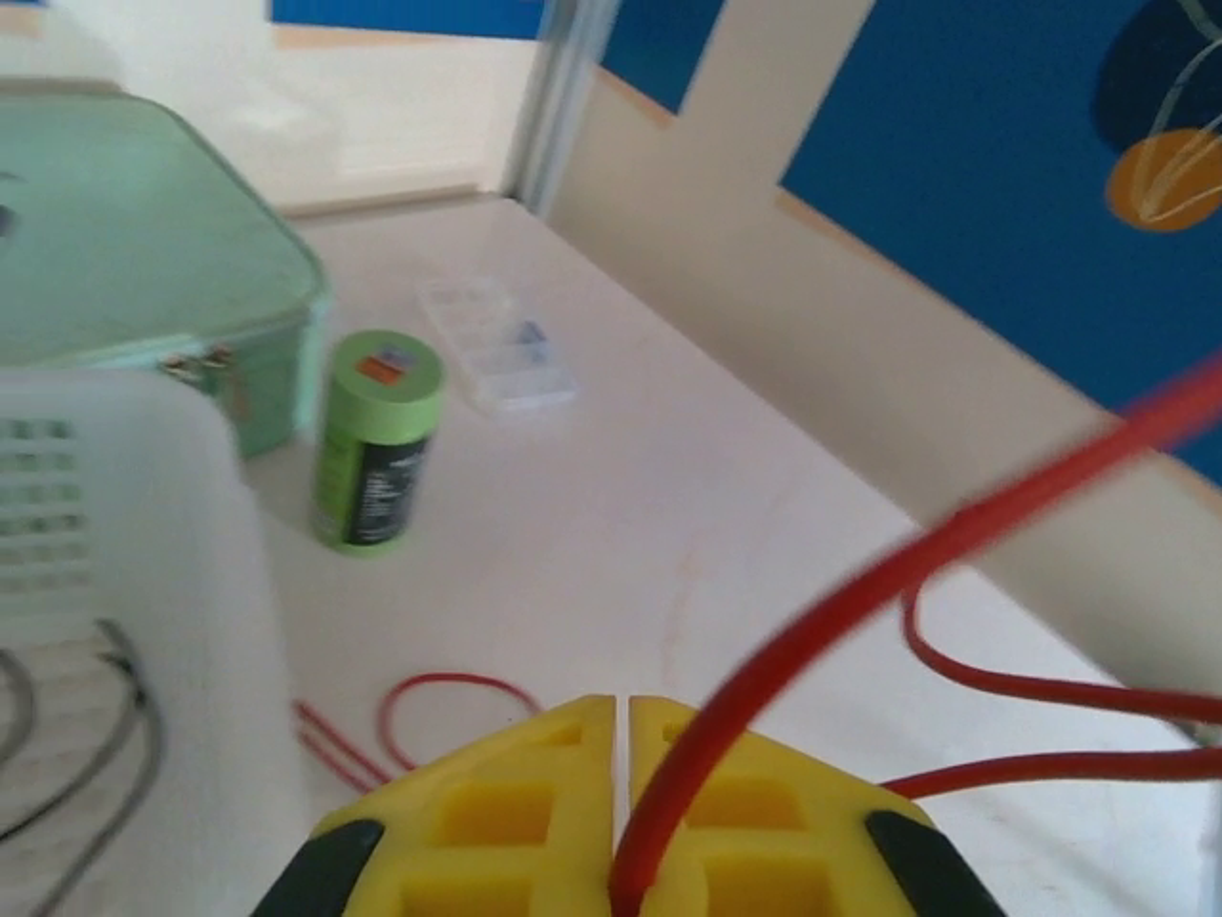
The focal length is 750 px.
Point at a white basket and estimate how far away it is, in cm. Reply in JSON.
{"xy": [128, 520], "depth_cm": 27.4}
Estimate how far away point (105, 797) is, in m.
0.261
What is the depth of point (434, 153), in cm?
65.8
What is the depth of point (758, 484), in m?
0.528
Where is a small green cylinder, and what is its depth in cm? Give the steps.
Pixel: (388, 377)
Endpoints: (321, 435), (426, 451)
Size in the image = √((426 - 321)² + (451 - 435)²) = 106 px
Physical size ≈ 4.6 cm
Distance from the camera = focal length × physical size / size in the image = 750 × 4.6 / 106 = 32.5 cm
